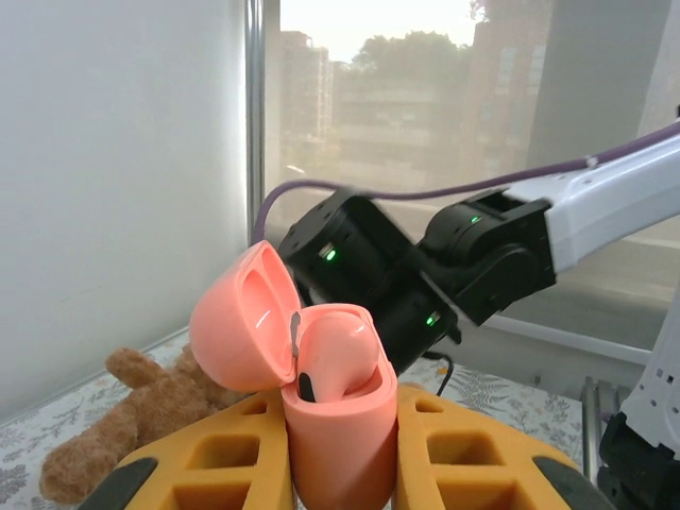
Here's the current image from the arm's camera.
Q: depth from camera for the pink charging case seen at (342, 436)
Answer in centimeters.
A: approximately 6.8cm
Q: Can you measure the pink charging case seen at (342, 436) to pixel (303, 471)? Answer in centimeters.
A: approximately 1.2cm
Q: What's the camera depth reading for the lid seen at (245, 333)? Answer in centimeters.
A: approximately 6.7cm
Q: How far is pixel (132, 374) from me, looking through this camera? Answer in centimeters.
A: approximately 52.9cm
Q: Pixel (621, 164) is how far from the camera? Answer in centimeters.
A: approximately 28.7cm
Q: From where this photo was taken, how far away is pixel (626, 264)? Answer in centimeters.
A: approximately 71.3cm
